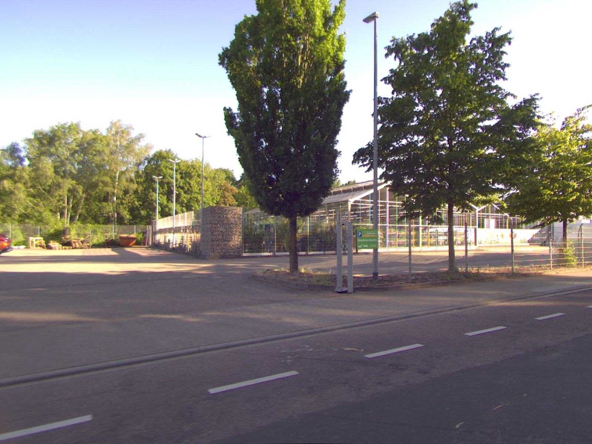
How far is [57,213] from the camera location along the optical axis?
51686 mm

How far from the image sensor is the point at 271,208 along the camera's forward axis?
12577mm

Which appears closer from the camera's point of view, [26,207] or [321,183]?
[321,183]

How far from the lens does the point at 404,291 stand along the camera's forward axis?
850cm

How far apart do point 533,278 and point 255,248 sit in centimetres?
1632

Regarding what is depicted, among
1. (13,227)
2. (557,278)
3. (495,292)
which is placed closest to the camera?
(495,292)

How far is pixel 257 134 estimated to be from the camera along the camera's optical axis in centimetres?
1210

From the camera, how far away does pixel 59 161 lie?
4869 centimetres

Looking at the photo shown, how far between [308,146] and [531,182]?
354 inches

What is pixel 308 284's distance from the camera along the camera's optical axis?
31.6 feet

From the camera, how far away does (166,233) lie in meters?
37.8

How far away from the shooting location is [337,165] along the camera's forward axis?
1244 cm

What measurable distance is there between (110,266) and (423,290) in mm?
12299

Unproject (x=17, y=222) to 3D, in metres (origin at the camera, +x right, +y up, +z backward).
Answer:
(-34.60, -0.02, -47.21)

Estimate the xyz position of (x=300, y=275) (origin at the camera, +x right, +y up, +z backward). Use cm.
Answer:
(13, -148, -1051)

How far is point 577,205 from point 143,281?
16.9 meters

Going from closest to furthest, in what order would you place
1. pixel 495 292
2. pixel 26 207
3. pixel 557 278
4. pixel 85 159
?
pixel 495 292
pixel 557 278
pixel 26 207
pixel 85 159

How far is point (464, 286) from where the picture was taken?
926cm

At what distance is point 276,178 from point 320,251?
14.2 m

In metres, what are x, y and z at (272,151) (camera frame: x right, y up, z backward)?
(-0.71, 2.15, -11.57)

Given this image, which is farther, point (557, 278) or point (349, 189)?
point (349, 189)

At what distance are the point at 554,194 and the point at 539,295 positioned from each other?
6981 millimetres

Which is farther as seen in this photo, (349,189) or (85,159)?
(85,159)
